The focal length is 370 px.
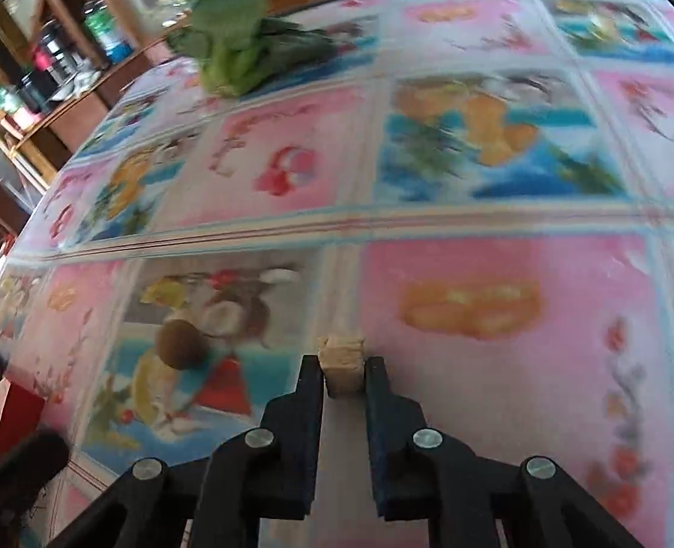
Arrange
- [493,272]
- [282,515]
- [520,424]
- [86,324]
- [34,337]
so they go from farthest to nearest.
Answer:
[34,337], [86,324], [493,272], [520,424], [282,515]

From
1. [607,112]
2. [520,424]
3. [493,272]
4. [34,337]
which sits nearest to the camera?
[520,424]

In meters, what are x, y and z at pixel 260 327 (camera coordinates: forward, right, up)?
(0.155, -0.033, -0.023)

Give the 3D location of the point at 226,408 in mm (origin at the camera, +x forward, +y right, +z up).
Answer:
(139, -45, -55)

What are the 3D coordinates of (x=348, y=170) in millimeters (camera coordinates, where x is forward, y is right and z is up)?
(192, 6, 55)

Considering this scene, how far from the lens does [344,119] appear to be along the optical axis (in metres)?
0.222

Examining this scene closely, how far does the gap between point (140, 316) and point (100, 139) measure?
361 millimetres

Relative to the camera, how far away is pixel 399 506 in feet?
0.209

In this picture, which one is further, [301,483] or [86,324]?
[86,324]

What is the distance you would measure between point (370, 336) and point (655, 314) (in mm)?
112

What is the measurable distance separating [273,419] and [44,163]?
7.224 ft

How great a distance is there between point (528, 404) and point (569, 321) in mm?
34

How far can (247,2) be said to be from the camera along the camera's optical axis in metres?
0.243

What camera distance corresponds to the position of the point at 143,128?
1.180ft

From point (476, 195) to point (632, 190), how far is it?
0.079 meters

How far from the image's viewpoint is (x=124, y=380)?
0.166 m

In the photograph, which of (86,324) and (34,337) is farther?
(34,337)

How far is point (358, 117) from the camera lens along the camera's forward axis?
21.8 cm

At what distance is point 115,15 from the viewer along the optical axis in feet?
3.012

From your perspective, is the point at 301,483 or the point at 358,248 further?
the point at 358,248

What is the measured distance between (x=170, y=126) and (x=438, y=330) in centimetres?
33.1

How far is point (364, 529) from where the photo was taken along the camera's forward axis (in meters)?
0.099

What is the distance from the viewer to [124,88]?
1.089m
